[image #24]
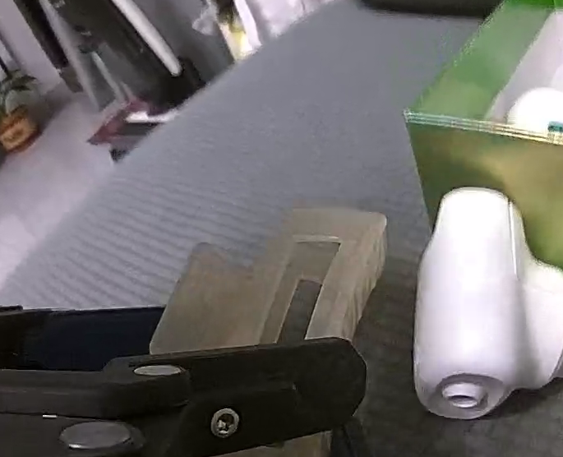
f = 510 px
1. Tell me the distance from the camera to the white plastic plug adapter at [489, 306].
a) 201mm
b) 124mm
b)
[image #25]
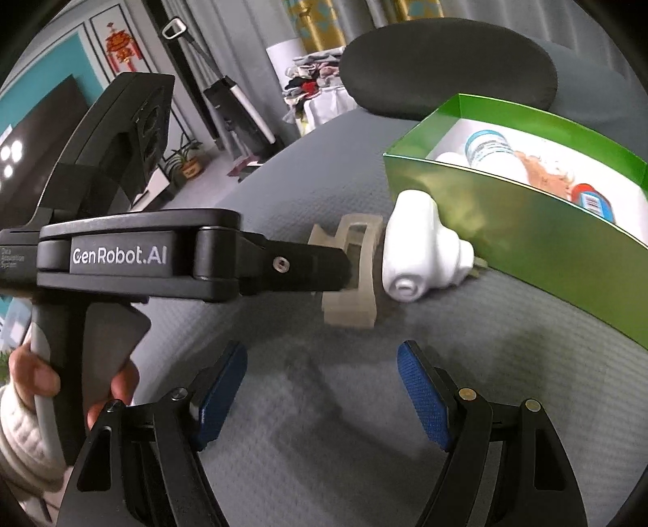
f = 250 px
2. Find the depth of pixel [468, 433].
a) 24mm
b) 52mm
b)
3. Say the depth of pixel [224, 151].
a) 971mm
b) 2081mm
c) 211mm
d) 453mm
b)
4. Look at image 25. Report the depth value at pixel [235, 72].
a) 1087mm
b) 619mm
a)
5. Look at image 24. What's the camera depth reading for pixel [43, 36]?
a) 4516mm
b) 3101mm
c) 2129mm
c)
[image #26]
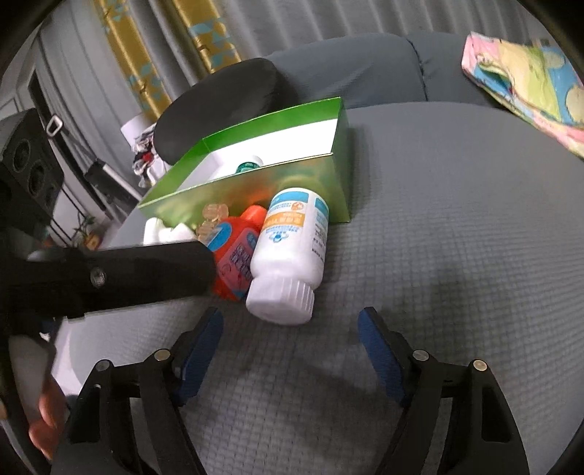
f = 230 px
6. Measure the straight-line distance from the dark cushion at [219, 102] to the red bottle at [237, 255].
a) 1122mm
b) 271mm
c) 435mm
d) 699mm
c)
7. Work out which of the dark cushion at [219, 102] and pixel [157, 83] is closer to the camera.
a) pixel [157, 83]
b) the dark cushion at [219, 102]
b)
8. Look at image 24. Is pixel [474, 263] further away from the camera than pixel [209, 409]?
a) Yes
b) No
a)
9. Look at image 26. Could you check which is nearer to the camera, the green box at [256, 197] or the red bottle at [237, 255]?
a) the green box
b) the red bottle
b)
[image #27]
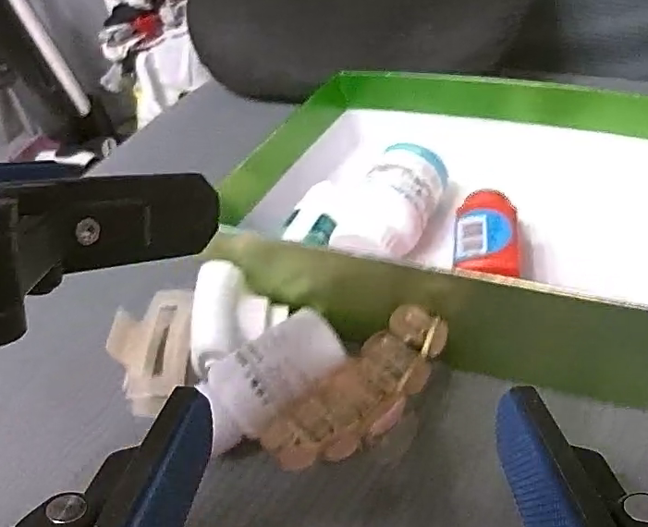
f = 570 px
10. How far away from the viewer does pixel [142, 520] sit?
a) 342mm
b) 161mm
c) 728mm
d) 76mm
d)
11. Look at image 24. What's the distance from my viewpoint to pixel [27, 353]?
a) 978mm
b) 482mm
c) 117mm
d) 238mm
c)
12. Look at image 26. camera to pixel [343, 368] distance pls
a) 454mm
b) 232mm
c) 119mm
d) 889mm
c)
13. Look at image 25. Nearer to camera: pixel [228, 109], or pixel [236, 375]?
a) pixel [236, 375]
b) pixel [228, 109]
a)
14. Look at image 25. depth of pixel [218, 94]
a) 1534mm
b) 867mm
b)
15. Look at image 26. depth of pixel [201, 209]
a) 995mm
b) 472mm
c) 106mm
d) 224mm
d)
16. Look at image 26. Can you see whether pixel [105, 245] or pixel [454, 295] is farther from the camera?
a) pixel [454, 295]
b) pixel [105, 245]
b)
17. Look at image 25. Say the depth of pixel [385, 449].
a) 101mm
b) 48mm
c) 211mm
a)
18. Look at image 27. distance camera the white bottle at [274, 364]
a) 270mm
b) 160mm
a)
